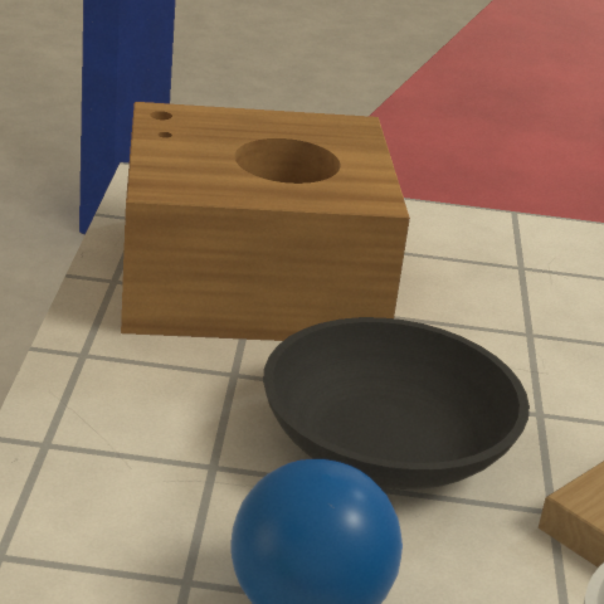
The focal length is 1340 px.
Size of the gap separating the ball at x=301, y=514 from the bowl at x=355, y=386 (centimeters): 1.7
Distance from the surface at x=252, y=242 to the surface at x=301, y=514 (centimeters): 13.9
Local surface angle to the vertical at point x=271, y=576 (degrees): 12
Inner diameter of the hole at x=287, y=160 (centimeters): 3.7
